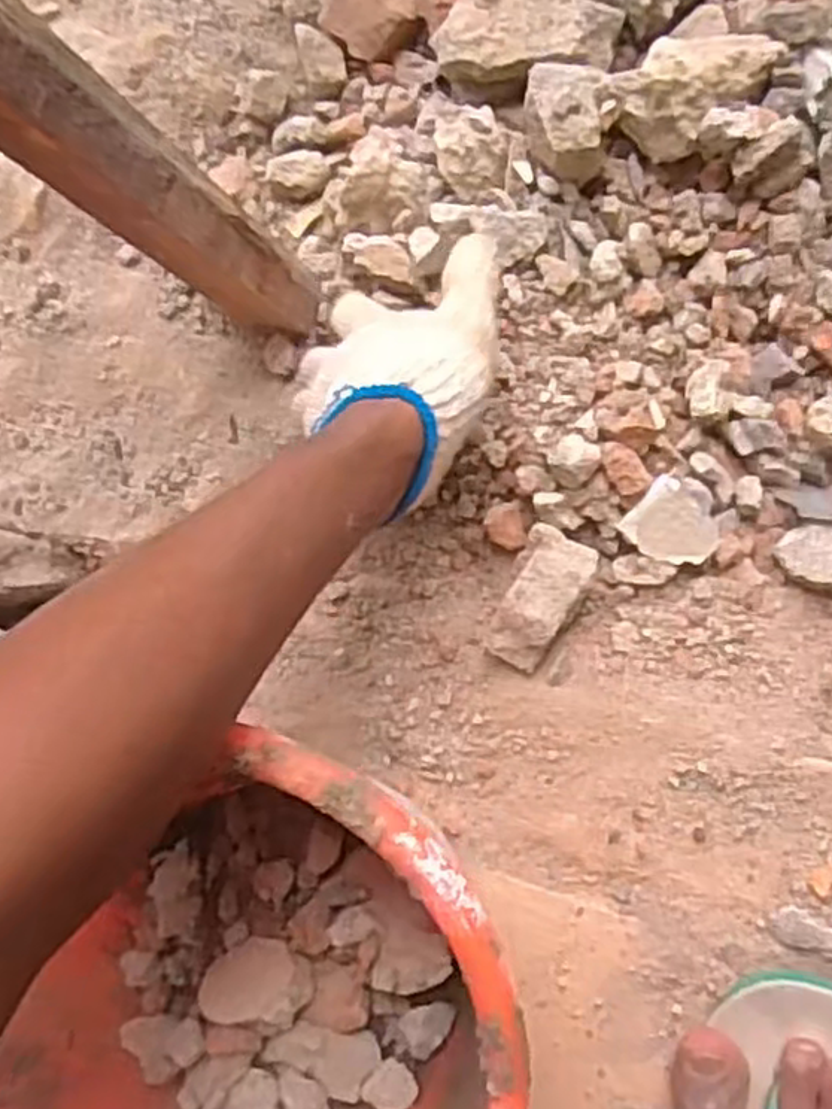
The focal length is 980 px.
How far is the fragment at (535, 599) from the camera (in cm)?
49.0
